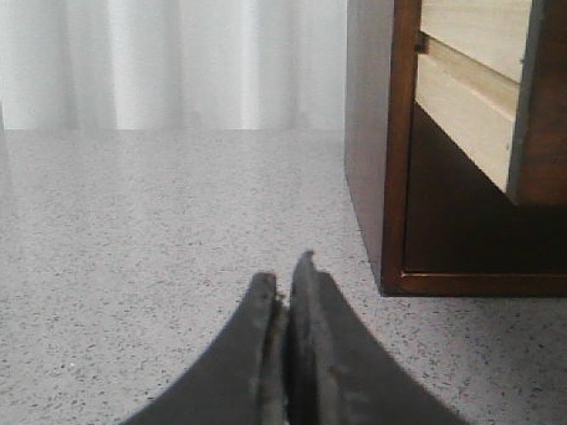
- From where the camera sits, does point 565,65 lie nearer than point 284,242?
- Yep
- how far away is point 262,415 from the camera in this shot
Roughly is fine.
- 3 in
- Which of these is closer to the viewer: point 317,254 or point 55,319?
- Point 55,319
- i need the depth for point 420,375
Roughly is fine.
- 11 in
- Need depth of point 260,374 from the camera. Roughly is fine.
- 3 in
